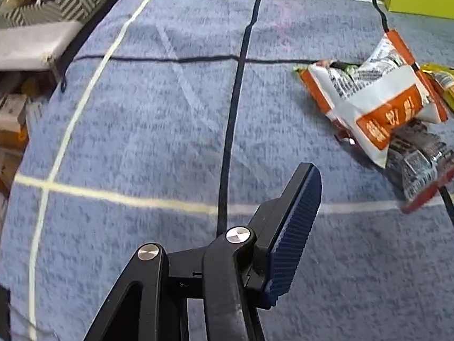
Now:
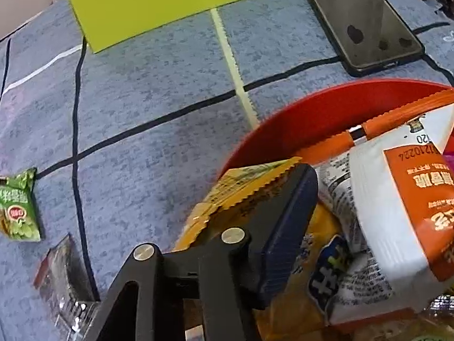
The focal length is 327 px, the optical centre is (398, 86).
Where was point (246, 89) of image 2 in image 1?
out of view
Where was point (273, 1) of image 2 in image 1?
out of view
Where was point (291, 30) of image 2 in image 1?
out of view
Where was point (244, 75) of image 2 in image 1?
out of view
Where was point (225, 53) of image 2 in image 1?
out of view
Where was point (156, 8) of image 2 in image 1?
out of view
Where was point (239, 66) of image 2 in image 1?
out of view
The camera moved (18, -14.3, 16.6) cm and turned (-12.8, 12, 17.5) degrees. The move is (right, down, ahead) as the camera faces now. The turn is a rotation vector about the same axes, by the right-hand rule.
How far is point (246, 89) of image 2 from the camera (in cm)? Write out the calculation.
In image 1: out of view, so can't triangulate
Depth ≈ 24.4 cm
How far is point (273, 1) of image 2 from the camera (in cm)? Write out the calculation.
In image 1: out of view, so can't triangulate
Depth ≈ 32.3 cm
